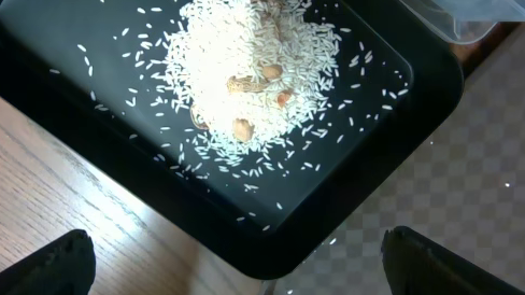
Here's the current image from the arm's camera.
lateral/vertical alignment correction for the black tray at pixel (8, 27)
Answer in a sentence.
Shift it 6.0 in to the left and 1.1 in up.
